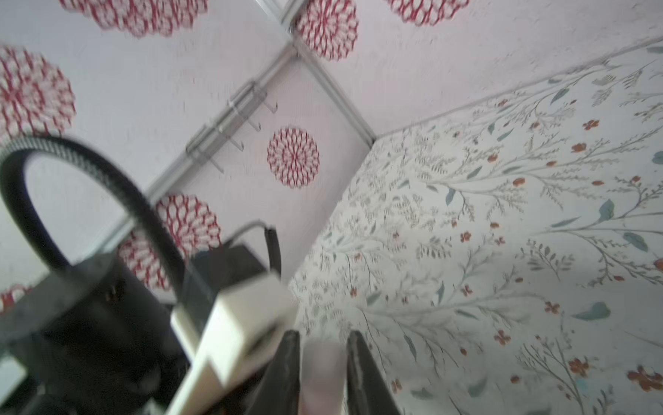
Check whether the distance from the camera to the surface at x=160, y=44 exceeds 1000 mm. -> No.
Check whether the distance from the camera to the surface at x=318, y=210 exceeds 1800 mm. -> No.
Check whether the distance from the camera to the surface at x=288, y=68 exceeds 400 mm. -> Yes.
